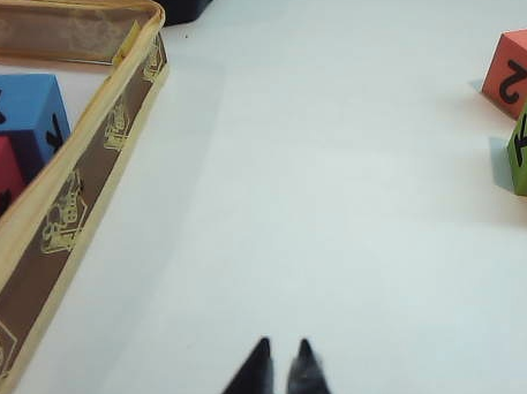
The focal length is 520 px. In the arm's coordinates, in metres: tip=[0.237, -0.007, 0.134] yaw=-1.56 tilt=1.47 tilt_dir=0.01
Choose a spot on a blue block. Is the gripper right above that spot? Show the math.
Blue block: pixel (19, 107)
Going straight down, the gripper lands: below the image
Error right in the image ≈ -0.137 m
Error up in the image ≈ 0.156 m
Image right, in the arm's axes = (cos(yaw), sin(yaw)) = (cos(-1.56), sin(-1.56)) = (0.011, -1.000)
Image up, in the arm's axes = (-sin(yaw), cos(yaw)) = (1.000, 0.011)
Move = error right * image right + error up * image up = -0.137 * (0.011, -1.000) + 0.156 * (1.000, 0.011) = (0.154, 0.139) m
Goal = tip + move = (0.237, -0.007) + (0.154, 0.139) = (0.391, 0.132) m
Length of the move = sqrt(0.154^2 + 0.139^2) = 0.207 m
Lined up (within 0.02 m)? 0.207 >= 0.02, so no
